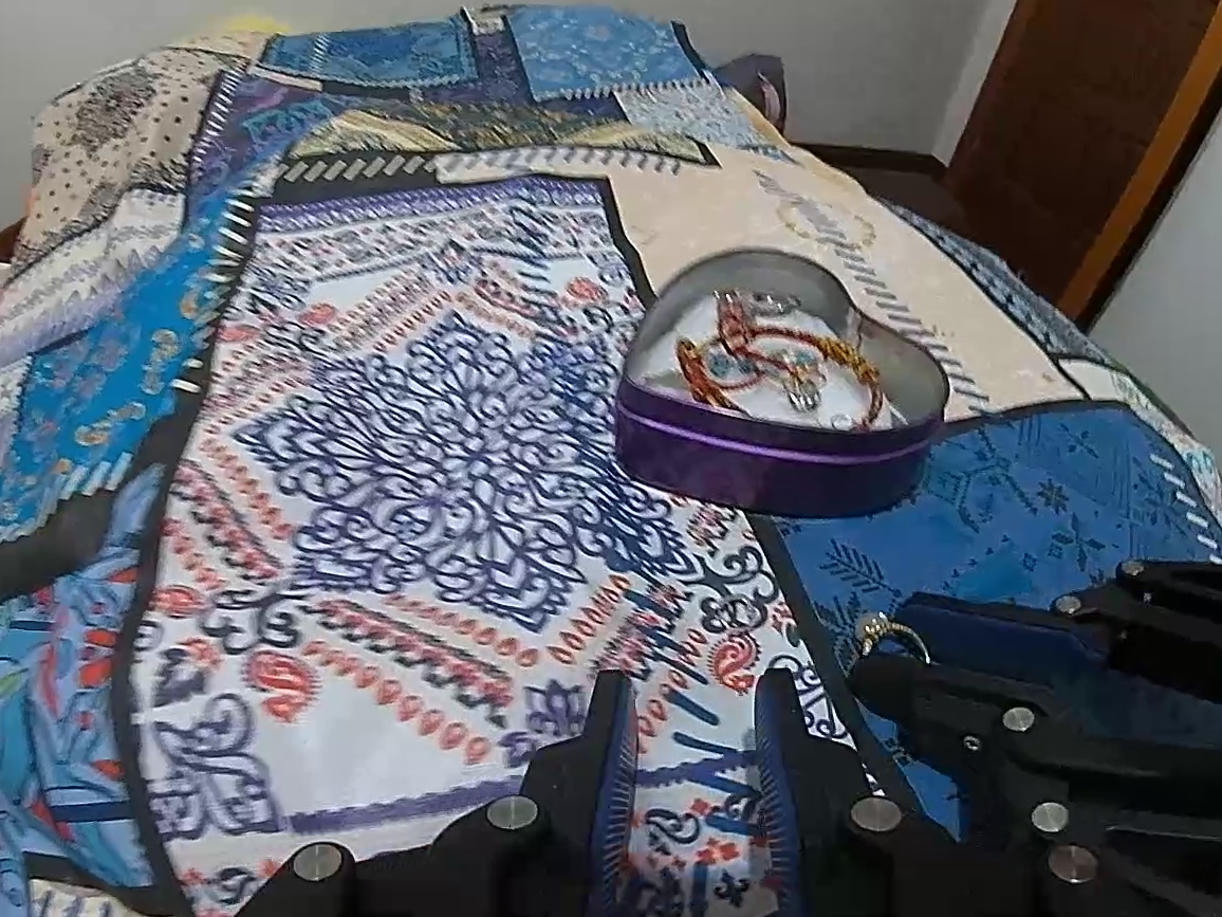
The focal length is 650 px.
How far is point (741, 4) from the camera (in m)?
1.224
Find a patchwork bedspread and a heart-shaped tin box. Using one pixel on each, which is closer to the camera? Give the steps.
Patchwork bedspread: pixel (294, 539), depth ≈ 14.0 cm
Heart-shaped tin box: pixel (758, 391), depth ≈ 19.4 cm
Compare the depths: 14.0 < 19.4
Closer to the camera: patchwork bedspread
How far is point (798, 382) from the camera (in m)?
0.199
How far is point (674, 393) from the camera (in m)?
0.175
